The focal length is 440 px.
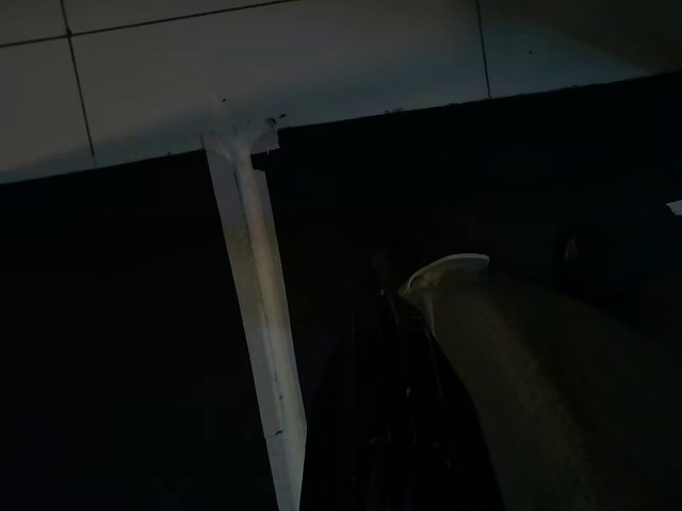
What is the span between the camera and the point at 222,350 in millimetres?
587

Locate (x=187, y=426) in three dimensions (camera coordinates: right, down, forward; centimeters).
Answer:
(-22.0, 24.2, 59.1)

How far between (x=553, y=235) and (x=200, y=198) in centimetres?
48.5

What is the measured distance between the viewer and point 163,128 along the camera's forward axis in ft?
1.86

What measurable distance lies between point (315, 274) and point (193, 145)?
9.36 inches

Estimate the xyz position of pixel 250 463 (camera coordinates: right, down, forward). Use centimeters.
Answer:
(-13.2, 29.6, 59.5)

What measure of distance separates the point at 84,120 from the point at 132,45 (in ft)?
0.39

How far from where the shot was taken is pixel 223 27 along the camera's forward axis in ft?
1.85

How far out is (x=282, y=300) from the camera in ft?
1.92

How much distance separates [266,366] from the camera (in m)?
0.59

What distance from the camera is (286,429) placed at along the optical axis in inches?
23.38

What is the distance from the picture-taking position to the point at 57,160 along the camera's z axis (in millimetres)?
564

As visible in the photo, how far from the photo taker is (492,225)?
58.8cm

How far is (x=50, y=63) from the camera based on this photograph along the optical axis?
56.0cm

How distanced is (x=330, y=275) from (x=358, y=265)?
4.0cm

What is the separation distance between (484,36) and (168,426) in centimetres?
69.3

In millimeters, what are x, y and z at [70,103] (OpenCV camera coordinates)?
(-364, -197, 563)

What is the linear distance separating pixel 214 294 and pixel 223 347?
7.4 cm
